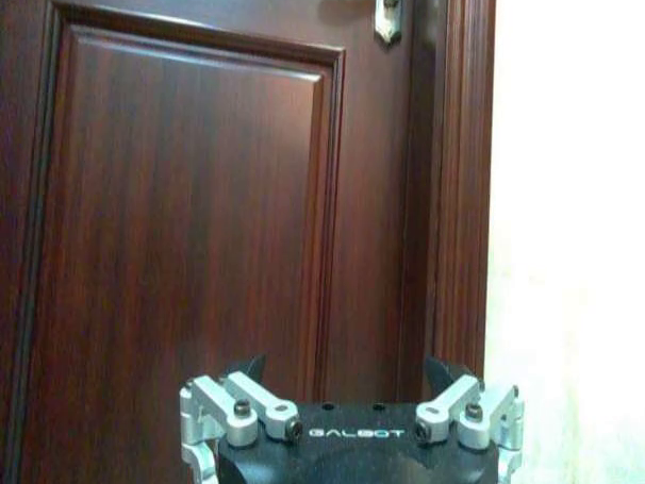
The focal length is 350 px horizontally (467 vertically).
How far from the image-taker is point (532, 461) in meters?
0.452

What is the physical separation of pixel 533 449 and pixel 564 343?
0.117m

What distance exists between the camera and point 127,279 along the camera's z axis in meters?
0.516

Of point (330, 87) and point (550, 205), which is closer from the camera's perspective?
point (550, 205)

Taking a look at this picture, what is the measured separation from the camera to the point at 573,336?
47.0 cm

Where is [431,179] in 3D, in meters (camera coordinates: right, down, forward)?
(0.150, -0.065, 0.473)

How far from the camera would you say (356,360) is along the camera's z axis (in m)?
0.539

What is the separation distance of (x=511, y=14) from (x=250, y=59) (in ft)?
1.277

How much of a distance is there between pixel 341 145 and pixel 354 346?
0.240m

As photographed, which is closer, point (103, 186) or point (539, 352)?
point (539, 352)

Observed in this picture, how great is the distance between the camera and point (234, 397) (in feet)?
0.488

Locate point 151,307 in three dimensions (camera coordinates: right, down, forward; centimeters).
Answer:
(-25.4, 7.4, 51.8)

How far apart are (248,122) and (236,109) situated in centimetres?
2.4

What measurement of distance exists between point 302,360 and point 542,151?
0.418 metres

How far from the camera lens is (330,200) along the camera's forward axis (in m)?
0.552

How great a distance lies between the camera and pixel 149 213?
522mm

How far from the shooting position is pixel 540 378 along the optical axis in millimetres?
462

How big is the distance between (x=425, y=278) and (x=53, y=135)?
1.820 feet

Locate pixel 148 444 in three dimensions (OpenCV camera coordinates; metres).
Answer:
(-0.257, 0.224, 0.510)

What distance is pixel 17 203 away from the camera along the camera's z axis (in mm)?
498
